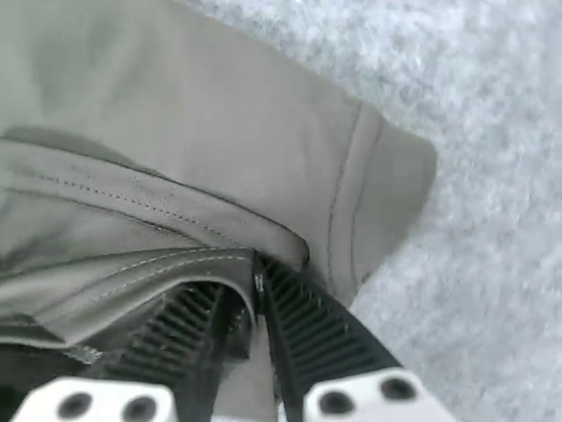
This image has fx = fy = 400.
> What's the camera's distance to the olive shirt near (202, 149), in centimetres? No need to be exact. Tell me briefly.
Measured from the camera, the olive shirt near (202, 149) is 13 centimetres away.
> Estimate the camera's range to the spot at pixel (461, 332). [centimetres] No need to be exact. Tell me briefly.
The distance between the lens and the spot at pixel (461, 332) is 16 centimetres.
> Is the spot at pixel (537, 98) at less than 30 centimetres from the camera? Write 1 for yes and 0 for no.
1
